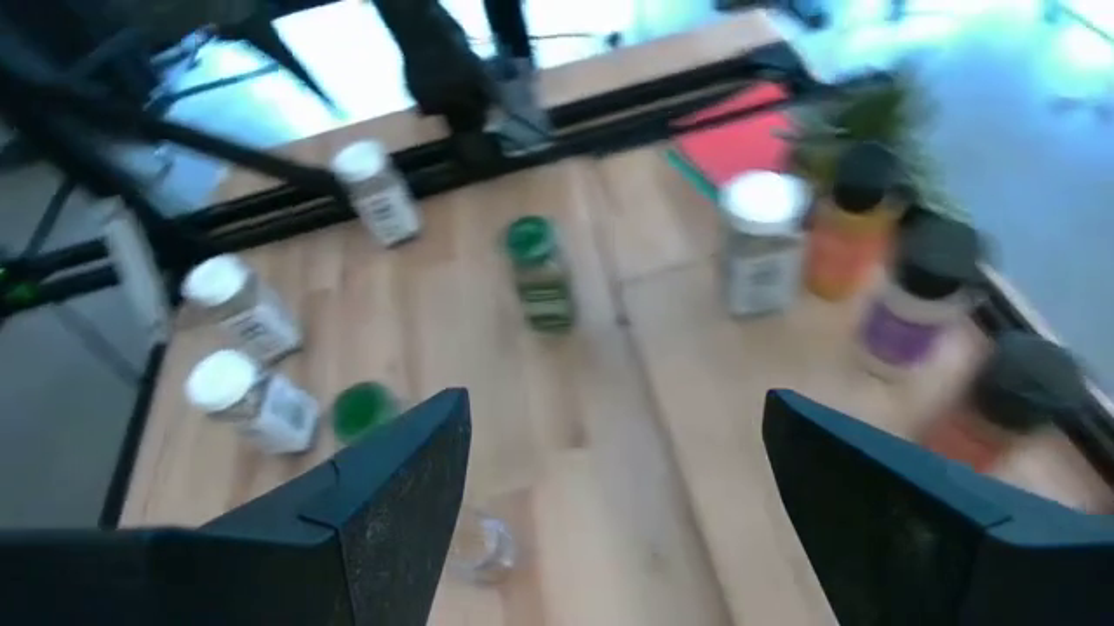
If you subtract the horizontal image position of the green-labelled jar near (543, 279) from that of the white cap near (221, 379), measured from the left edge, is the result positive?
Answer: no
When swapping the green-labelled jar near (543, 279) and the white cap near (221, 379), which object travels toward the right of the frame: the white cap near (221, 379) or the green-labelled jar near (543, 279)?
Answer: the white cap
In a y-up frame laid over the photo, is the y component of the offset vector from the white cap near (221, 379) toward the green-labelled jar near (543, 279) negative or positive?
Answer: positive
